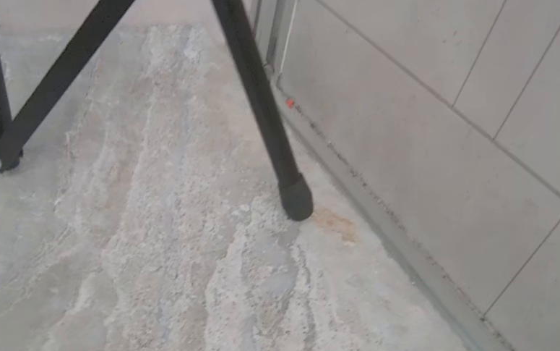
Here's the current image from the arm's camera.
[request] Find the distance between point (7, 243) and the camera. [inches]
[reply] Close to 9.6 inches.
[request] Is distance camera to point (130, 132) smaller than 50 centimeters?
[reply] yes
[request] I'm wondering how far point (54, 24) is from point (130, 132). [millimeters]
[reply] Straight line: 158 millimeters.
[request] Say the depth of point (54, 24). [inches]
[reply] Looks like 17.0 inches.
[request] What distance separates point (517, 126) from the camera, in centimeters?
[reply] The camera is 32.1 centimeters from point (517, 126).
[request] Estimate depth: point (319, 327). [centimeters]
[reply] That's 24.7 centimeters.
